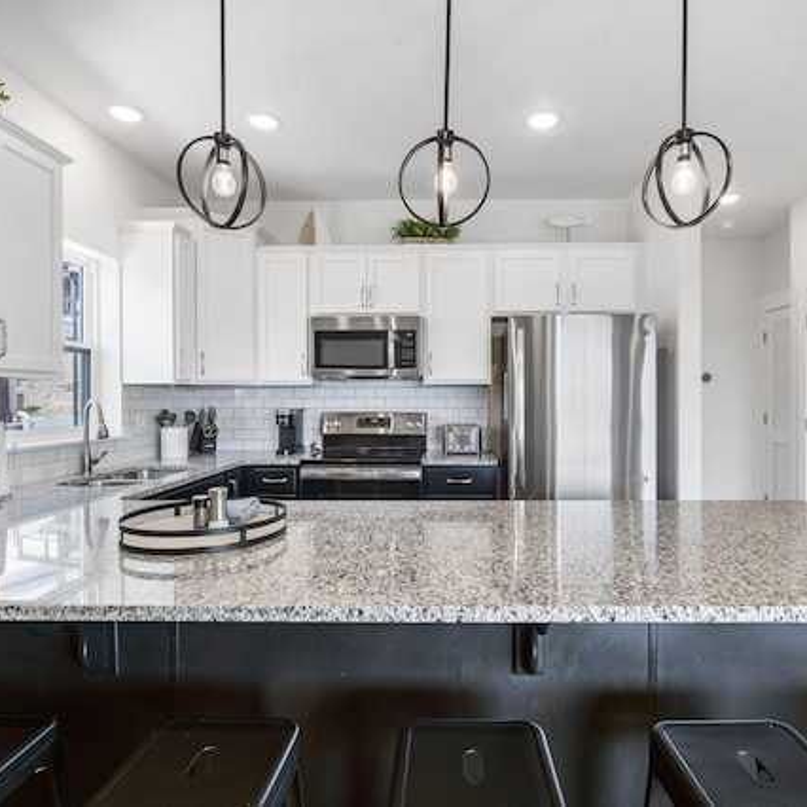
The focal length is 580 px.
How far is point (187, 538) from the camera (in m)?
1.379
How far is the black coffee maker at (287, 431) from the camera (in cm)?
395.5
